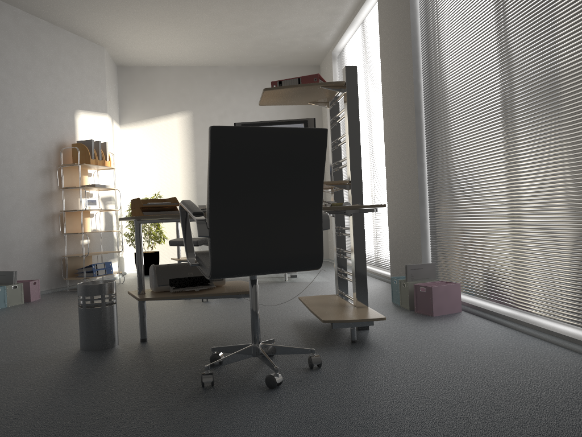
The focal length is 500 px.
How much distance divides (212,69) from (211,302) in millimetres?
4390

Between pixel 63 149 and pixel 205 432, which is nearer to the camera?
pixel 205 432

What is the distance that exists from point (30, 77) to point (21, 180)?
1.12m

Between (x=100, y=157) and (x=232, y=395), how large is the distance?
4531 mm

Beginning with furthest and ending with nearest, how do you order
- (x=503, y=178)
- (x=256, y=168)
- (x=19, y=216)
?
1. (x=19, y=216)
2. (x=503, y=178)
3. (x=256, y=168)

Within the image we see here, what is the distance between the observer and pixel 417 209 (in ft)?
13.8

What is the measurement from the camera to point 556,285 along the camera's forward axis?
8.52ft

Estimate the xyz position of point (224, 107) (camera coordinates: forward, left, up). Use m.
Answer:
(7.51, 0.99, 1.65)

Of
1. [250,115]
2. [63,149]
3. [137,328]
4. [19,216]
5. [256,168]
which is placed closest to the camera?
[256,168]

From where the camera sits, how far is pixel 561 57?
2.48 m

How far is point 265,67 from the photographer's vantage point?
760cm

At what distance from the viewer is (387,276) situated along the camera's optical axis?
199 inches

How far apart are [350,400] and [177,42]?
5703mm

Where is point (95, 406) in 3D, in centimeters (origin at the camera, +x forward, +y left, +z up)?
(193, 75, -72)

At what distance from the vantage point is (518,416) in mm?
1653

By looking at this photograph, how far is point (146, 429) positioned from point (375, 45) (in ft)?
15.1

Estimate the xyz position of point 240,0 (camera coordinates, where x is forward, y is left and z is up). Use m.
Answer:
(5.30, 0.53, 2.29)

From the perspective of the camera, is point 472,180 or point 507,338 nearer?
point 507,338

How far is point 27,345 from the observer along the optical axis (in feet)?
9.84

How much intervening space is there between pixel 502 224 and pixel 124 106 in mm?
5871

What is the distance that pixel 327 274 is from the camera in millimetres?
5910

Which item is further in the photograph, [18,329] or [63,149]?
[63,149]

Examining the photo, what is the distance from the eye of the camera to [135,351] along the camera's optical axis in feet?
8.95
